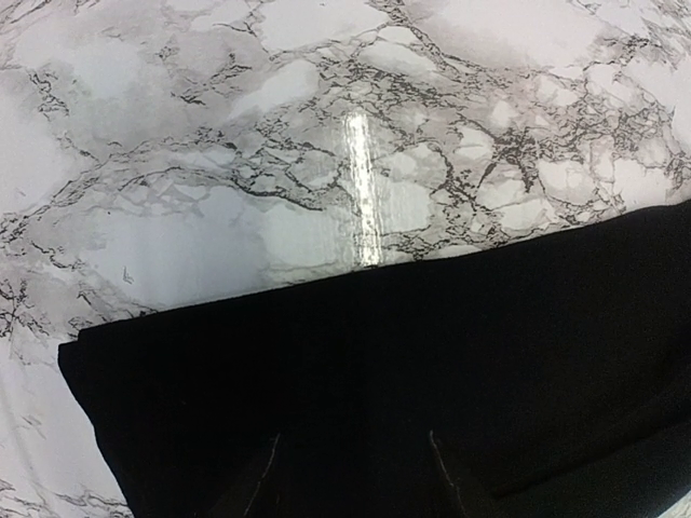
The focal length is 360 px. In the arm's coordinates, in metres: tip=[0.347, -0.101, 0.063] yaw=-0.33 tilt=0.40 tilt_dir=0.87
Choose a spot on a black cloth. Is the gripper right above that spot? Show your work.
Black cloth: pixel (536, 355)
Going straight down, the gripper lands at: (337, 390)
Error right in the picture: about 0.093 m
Error up in the picture: about 0.006 m
Picture right, in the arm's axes = (cos(yaw), sin(yaw)) = (cos(-0.33), sin(-0.33)) = (0.946, -0.324)
Picture up, in the arm's axes = (-sin(yaw), cos(yaw)) = (0.324, 0.946)
Move = error right * picture right + error up * picture up = 0.093 * (0.946, -0.324) + 0.006 * (0.324, 0.946) = (0.090, -0.024) m
Target = tip + move = (0.347, -0.101) + (0.090, -0.024) = (0.437, -0.125) m
Length of the move = sqrt(0.090^2 + (-0.024)^2) = 0.093 m
Lined up (within 0.02 m)? 0.093 >= 0.02, so no
